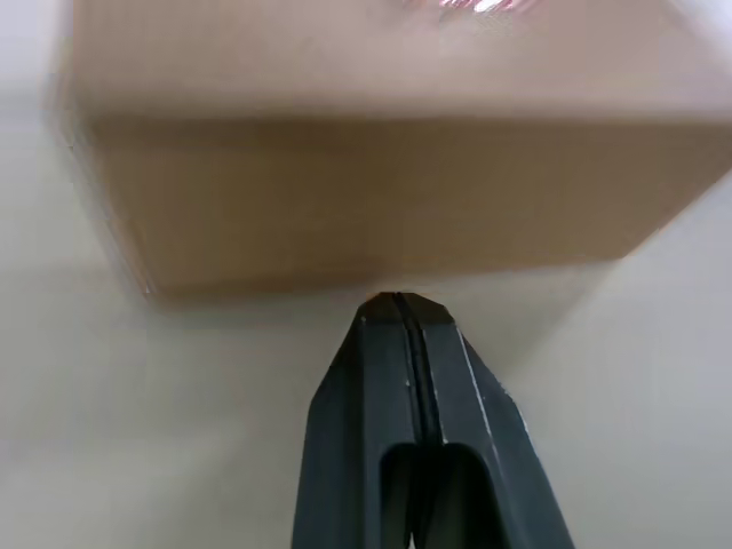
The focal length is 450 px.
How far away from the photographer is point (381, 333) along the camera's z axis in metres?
0.071

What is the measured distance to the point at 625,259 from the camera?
0.139 m

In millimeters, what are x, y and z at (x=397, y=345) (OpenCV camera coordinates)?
(5, 11, 69)

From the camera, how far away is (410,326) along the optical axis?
0.240 ft

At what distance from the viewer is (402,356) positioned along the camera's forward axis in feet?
0.220

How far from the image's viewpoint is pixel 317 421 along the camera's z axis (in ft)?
0.201

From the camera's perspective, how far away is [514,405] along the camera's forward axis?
6.3 cm

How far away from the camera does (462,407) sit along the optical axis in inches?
2.38

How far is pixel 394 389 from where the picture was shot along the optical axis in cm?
6.2

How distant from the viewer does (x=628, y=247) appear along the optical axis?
13.0cm

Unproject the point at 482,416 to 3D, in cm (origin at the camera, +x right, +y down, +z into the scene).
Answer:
(1.5, 1.9, 6.0)

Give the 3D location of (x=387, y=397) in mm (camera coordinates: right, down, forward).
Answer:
(3, 16, 60)
